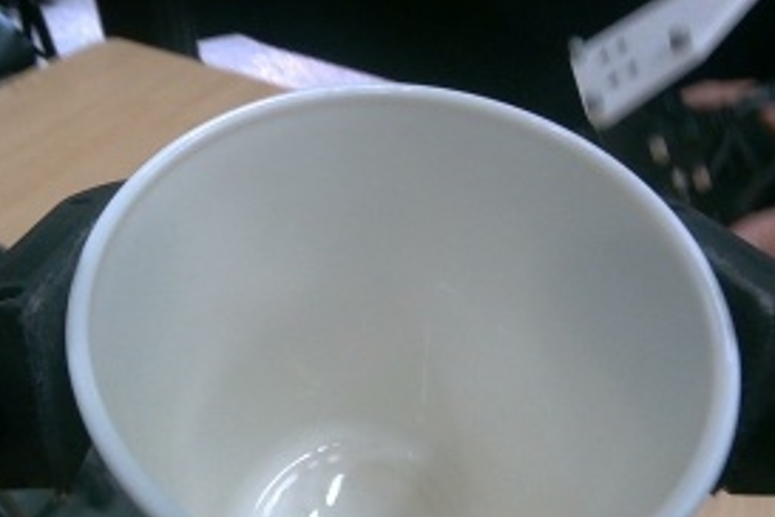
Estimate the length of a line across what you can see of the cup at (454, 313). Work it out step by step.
Actual size ≈ 7.3 cm
Endpoints: (69, 313), (728, 313)
Apparent size = 728 − 69 = 659 px
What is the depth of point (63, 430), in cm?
7.4
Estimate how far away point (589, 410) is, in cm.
8.4
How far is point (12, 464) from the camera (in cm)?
7.3
